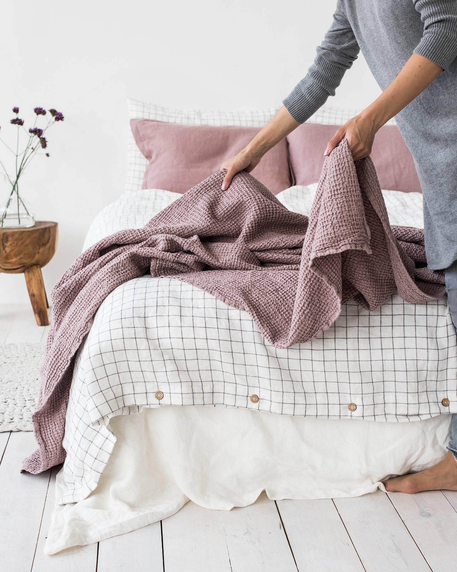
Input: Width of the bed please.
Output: about 1.28m
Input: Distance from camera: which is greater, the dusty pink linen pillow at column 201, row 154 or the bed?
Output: the dusty pink linen pillow
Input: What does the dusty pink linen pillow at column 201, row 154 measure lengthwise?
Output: about 0.75m
